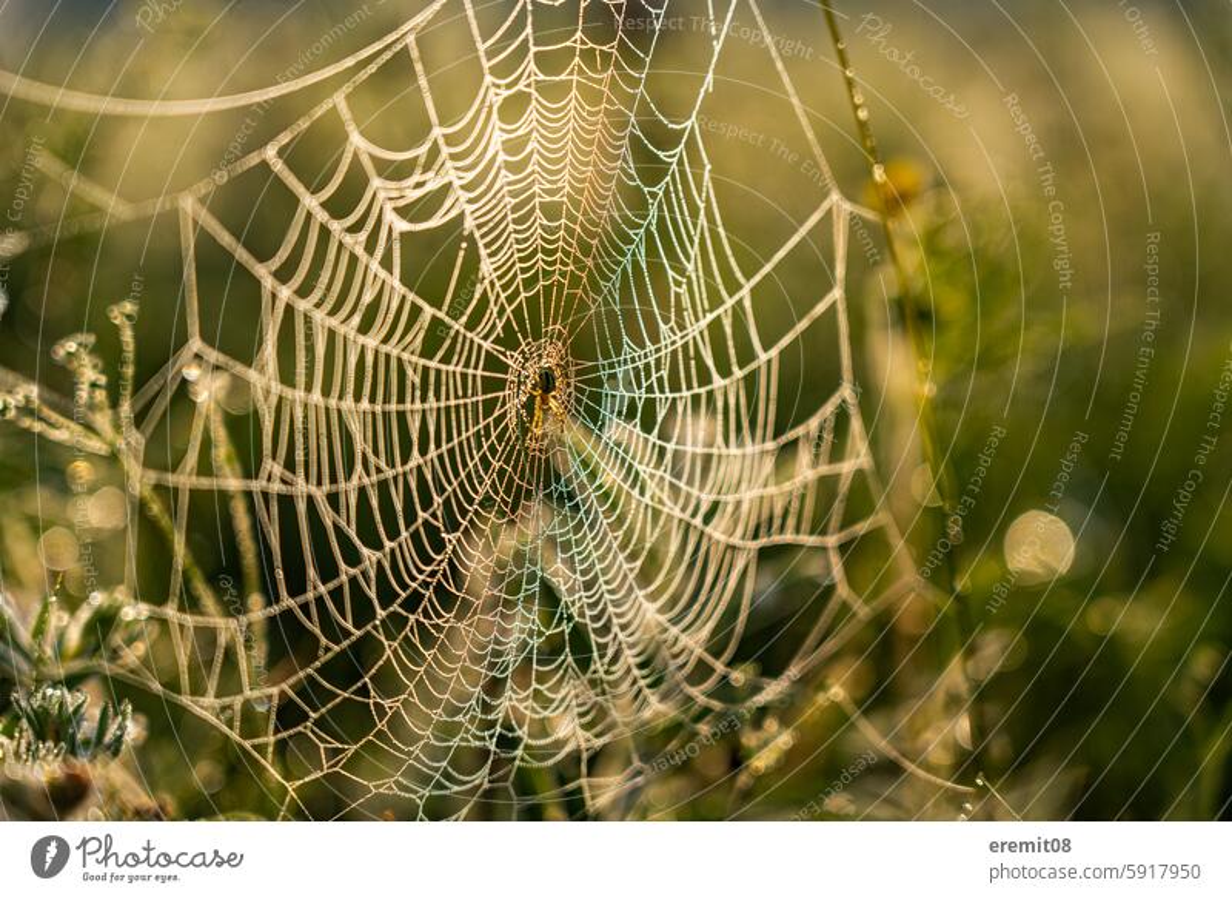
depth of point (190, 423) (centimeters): 35.8
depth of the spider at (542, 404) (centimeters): 40.4
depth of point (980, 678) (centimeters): 34.9
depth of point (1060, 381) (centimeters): 37.5
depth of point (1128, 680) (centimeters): 35.3
